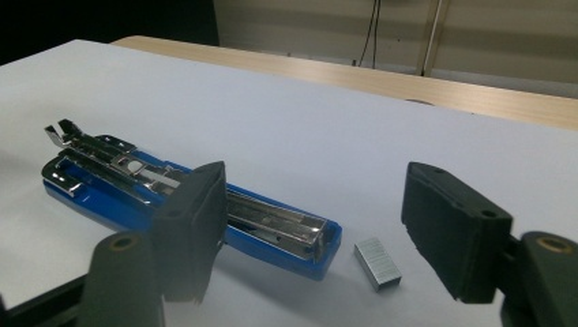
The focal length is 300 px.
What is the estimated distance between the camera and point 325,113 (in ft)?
0.863

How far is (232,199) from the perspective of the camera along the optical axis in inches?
5.71

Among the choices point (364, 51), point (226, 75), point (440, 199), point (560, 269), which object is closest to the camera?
point (560, 269)

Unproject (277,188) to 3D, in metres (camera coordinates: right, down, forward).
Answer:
(-0.007, 0.017, 0.198)

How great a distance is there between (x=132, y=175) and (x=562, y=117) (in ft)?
1.181

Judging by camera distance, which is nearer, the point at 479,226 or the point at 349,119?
the point at 479,226

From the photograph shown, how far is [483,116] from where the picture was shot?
24.5 centimetres

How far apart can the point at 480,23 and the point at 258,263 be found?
1332 mm

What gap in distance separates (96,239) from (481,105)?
1.139ft

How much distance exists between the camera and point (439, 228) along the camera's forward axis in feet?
0.244

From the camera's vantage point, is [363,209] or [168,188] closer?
[168,188]

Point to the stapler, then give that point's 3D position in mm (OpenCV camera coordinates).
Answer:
(270, 224), at (-8, 27, 130)

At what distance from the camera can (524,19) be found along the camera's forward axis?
1.043m

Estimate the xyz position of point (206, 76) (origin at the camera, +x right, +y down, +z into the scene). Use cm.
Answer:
(-9.4, -9.9, 34.1)

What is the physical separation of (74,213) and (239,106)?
156 mm

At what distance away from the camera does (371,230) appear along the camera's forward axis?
0.167 m

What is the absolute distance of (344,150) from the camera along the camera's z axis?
0.728 feet

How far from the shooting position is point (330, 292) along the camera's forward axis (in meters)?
0.141
